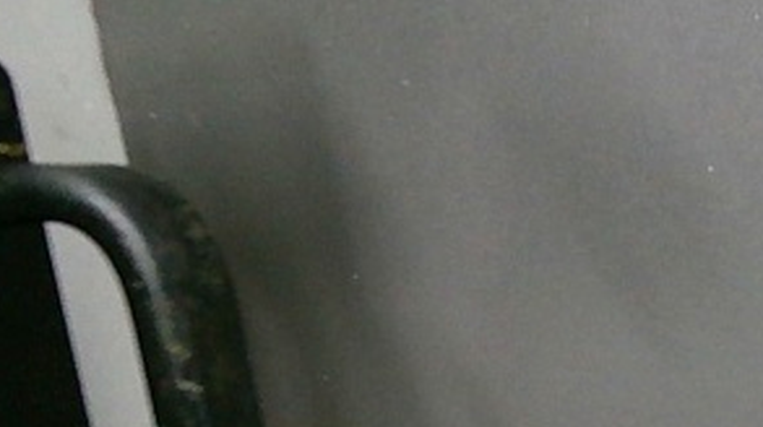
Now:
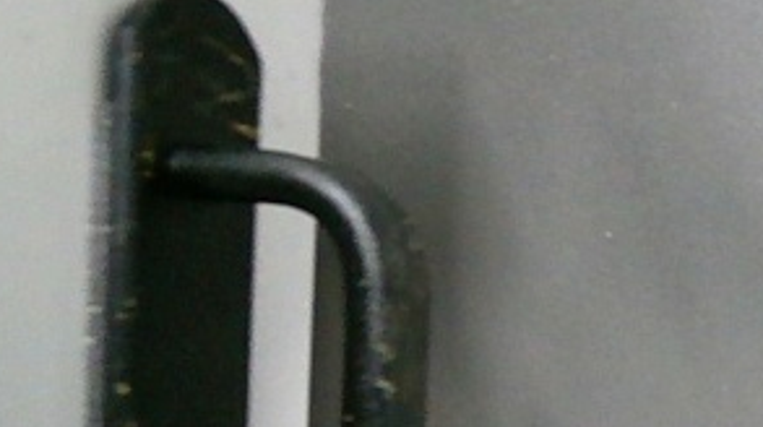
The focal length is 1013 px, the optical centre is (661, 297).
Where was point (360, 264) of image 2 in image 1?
moved
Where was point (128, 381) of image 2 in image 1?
moved
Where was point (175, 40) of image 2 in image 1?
moved
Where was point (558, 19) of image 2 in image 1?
out of view
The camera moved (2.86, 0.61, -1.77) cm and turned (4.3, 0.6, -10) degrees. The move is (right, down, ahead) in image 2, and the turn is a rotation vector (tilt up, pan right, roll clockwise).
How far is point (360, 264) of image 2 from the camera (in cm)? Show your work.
Match in image 1: it moved, so can't triangulate
Depth ~ 12.8 cm
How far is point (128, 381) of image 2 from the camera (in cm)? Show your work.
Match in image 1: it moved, so can't triangulate
Depth ~ 13.2 cm
